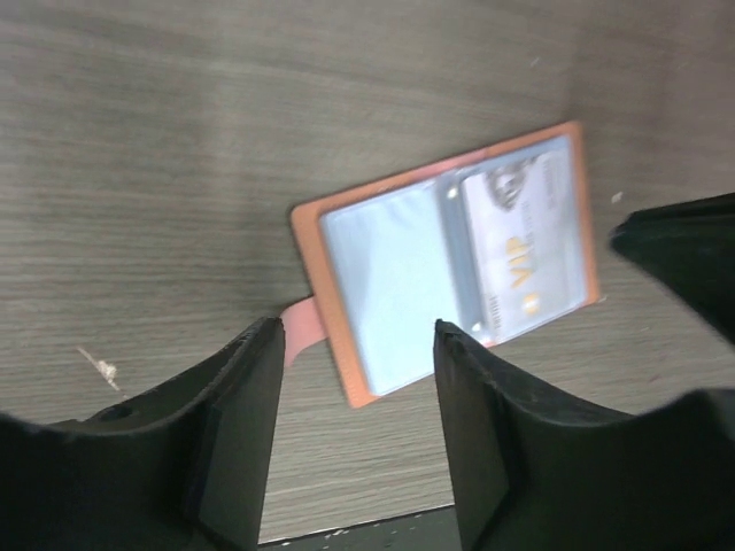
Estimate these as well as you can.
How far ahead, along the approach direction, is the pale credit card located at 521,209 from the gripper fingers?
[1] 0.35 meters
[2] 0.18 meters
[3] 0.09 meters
3

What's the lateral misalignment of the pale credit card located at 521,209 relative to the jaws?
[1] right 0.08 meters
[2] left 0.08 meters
1

